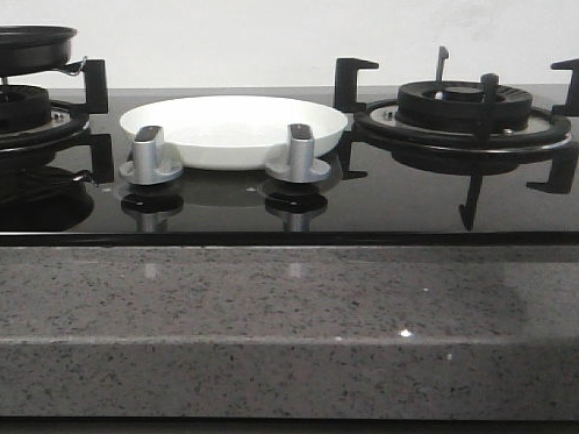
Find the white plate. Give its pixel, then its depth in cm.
(238, 137), 27.2 cm
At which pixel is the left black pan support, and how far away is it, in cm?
(70, 136), 49.2 cm
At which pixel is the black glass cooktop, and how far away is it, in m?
(106, 189), 0.837 m
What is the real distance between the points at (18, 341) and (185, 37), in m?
0.619
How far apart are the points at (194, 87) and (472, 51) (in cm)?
37.4
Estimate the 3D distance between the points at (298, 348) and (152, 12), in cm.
63.6
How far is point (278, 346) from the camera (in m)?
0.231
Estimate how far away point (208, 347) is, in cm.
23.3
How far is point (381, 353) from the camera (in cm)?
23.2
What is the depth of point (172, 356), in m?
0.234
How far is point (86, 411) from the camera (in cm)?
24.5
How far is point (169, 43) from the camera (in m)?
0.767
